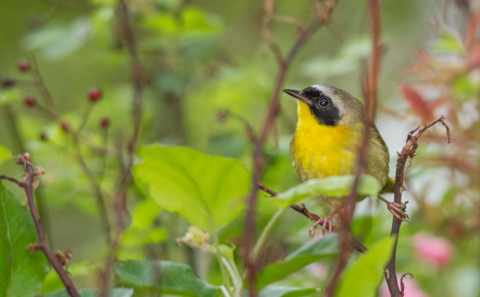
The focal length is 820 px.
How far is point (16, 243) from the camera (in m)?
0.355
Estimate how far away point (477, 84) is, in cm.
54.8
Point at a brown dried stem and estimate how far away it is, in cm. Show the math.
Position in the image: (76, 142)
Edge pixels: (33, 55), (109, 241)
Size in the image = sqrt((109 - 33)^2 + (241 - 55)^2) = 201 px
Actual size ≈ 12.5 cm
Depth = focal length * actual size / size in the image = 820 * 12.5 / 201 = 51.0 cm
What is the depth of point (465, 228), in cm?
59.1
